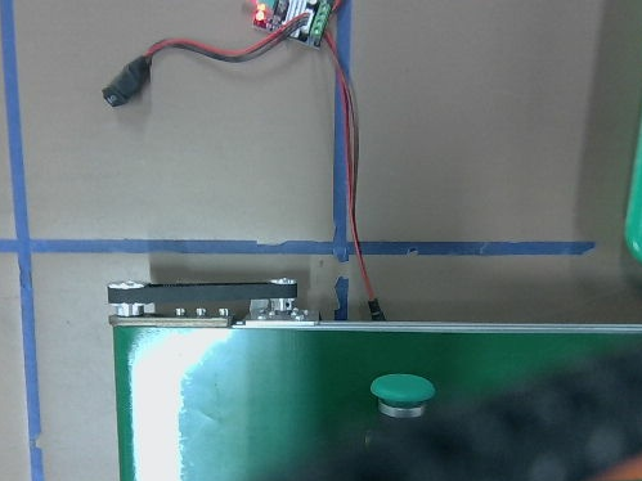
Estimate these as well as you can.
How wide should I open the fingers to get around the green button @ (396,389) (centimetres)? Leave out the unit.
2
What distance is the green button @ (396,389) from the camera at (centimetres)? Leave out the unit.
37
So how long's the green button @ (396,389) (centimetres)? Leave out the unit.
4
